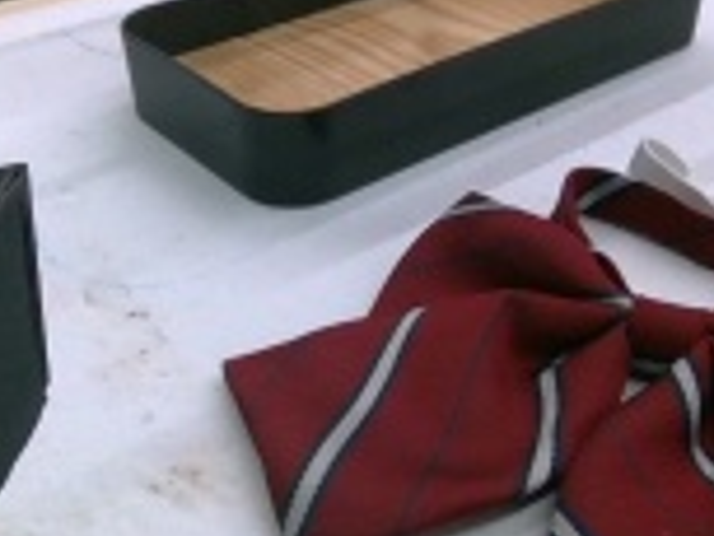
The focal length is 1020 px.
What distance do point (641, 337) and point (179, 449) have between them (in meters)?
0.099

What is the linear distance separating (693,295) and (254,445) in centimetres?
11.4

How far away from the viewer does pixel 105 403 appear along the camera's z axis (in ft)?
0.730

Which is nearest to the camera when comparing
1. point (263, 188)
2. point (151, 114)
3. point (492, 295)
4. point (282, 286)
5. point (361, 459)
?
point (361, 459)

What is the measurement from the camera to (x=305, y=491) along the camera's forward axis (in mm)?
191

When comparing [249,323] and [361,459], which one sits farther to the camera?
[249,323]

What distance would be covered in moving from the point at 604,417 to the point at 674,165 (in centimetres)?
10.1

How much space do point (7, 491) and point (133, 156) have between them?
13.3 centimetres

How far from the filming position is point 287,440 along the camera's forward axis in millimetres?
202

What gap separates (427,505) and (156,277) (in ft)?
0.341

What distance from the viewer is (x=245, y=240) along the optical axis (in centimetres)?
27.2

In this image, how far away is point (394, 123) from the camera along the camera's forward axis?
0.945 ft

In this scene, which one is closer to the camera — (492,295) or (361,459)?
(361,459)

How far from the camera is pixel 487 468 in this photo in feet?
0.640

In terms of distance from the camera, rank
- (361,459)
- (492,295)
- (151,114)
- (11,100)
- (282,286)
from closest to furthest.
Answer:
(361,459) → (492,295) → (282,286) → (151,114) → (11,100)

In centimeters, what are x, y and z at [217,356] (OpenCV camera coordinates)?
(-3.2, 2.0, 23.5)

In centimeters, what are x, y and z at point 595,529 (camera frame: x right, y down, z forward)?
(4.1, 4.5, 18.2)

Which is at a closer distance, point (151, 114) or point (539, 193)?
point (539, 193)

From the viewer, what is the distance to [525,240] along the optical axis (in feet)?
0.788

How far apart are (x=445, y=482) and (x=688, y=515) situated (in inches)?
1.71

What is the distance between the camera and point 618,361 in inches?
8.40

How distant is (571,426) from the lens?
20.2 cm

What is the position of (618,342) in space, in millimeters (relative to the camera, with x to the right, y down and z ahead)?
(55, 15, 216)
